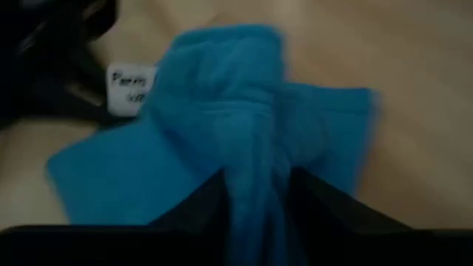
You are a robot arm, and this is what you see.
(1) Is the hand placed to the right of the white label? Yes or no?
Solution: yes
(2) which way does the blue garment near column 255, row 125 need to move to get to the white label? left or right?
Solution: left
(3) What depth direction, closer to the camera or farther from it, takes the white label to the blue garment near column 255, row 125?
Solution: closer
(4) Determine whether the white label is down or up from the blue garment near column 255, row 125 in the image.
Solution: up
